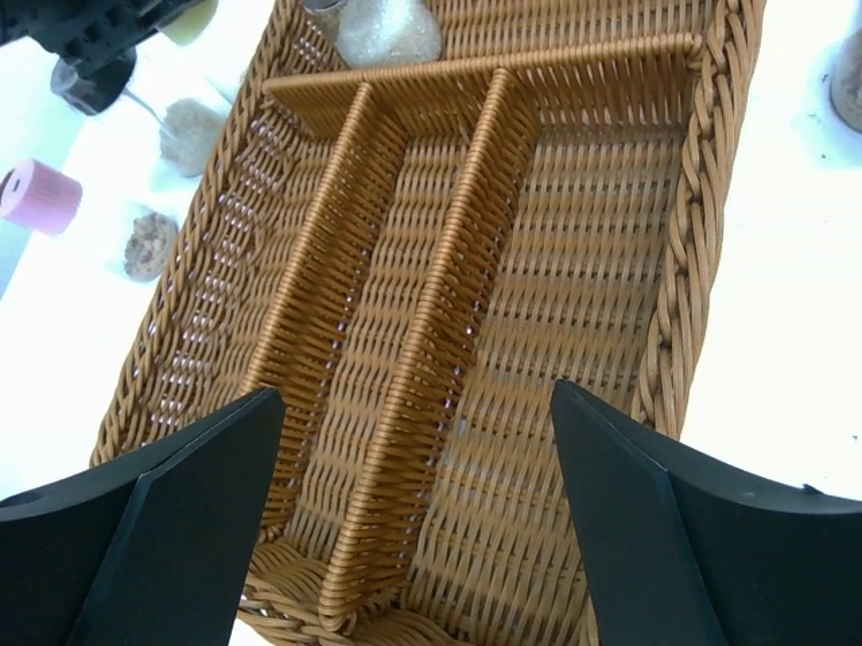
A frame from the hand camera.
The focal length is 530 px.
**Report the distance the pink-capped jar at 42,195 lies ahead of the fingertips along the gripper's heading. Give it in centimetres. Reply in plain English.**
Along the gripper's pointing direction, the pink-capped jar at 42,195 lies ahead of the fingertips by 22 centimetres.

**You're trying to reach the pink-capped jar at 42,195. Move left or right? Reply in plain English.**
Horizontally, the pink-capped jar at 42,195 is offset from the gripper to the left.

